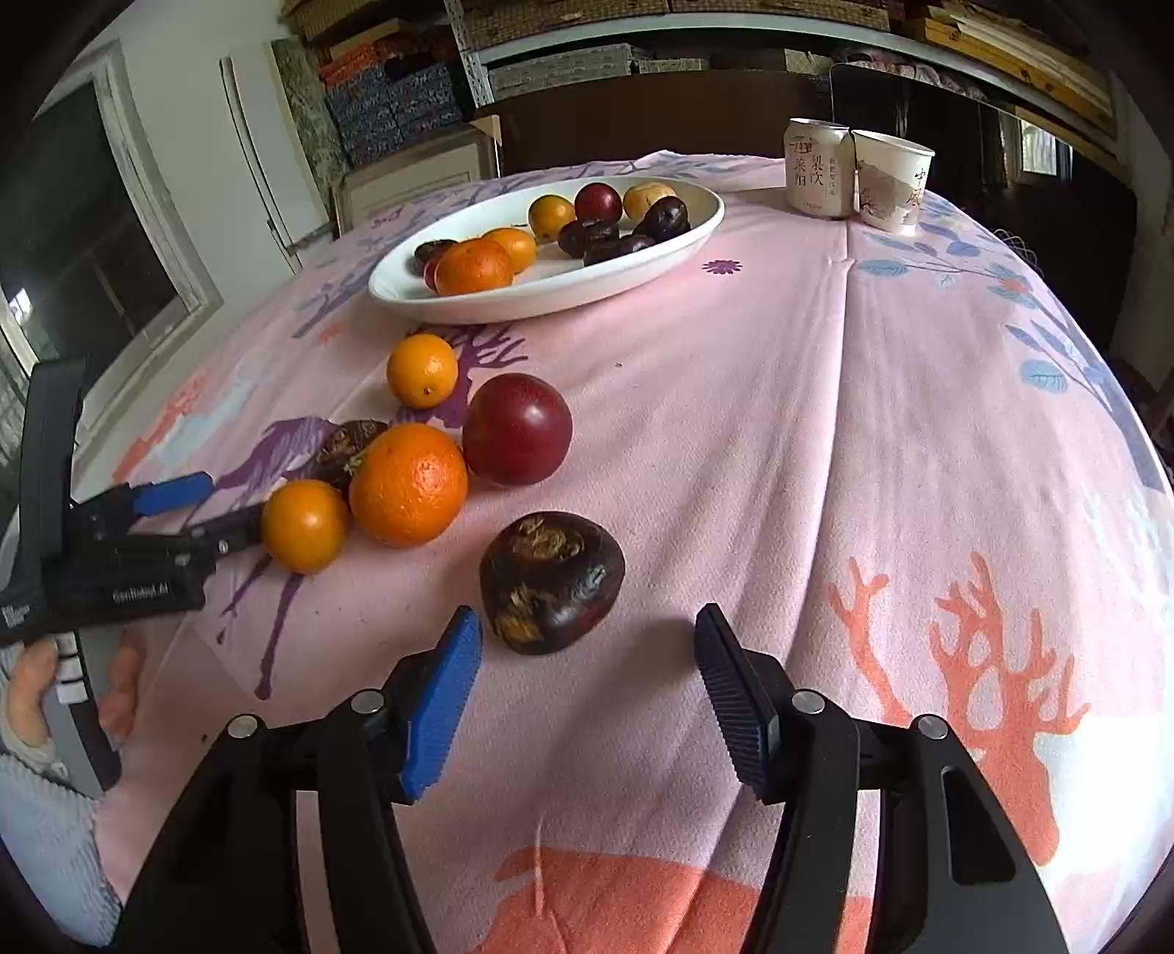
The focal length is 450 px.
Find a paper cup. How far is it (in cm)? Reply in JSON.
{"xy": [890, 166], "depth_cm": 21.9}
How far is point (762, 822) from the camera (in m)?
0.09
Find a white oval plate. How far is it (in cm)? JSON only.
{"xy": [556, 282], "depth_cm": 19.6}
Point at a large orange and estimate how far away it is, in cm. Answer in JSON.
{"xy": [409, 488], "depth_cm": 13.7}
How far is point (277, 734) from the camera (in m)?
0.06
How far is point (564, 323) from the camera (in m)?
0.23
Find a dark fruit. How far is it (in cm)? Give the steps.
Location: (552, 571)
Edge pixels: (495, 631), (600, 526)
Span in pixels = √((600 - 495)² + (631 - 526)²) = 148 px
Physical span ≈ 4.2 cm
Depth = focal length · physical span / span in pixels = 450 · 4.2 / 148 = 12.8 cm
